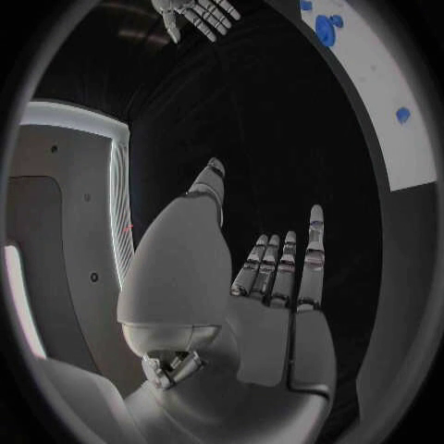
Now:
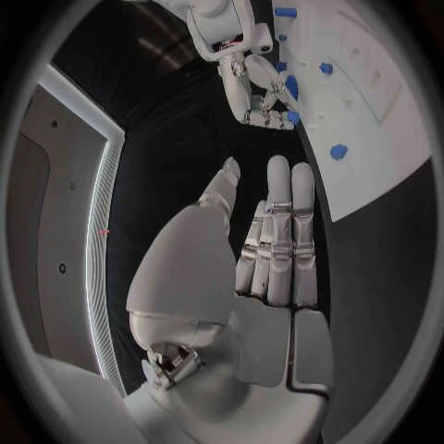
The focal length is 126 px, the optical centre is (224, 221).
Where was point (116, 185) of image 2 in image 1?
[130, 179]
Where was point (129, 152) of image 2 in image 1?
[136, 143]
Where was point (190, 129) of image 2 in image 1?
[196, 100]
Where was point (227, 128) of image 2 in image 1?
[238, 87]
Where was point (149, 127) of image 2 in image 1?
[152, 111]
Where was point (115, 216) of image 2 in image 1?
[136, 210]
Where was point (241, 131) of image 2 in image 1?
[255, 88]
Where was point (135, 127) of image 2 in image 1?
[138, 115]
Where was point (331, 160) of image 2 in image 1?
[390, 121]
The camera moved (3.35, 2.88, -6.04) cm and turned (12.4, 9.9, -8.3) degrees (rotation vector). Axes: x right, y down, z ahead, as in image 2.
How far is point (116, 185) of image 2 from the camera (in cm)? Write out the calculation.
Same point in image 1: (130, 179)
Lens distortion: too large to triangulate
Depth by eye ≈ 115.6 cm
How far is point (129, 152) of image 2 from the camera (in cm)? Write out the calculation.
Same point in image 1: (136, 143)
Lens distortion: too large to triangulate
Depth by eye ≈ 121.1 cm
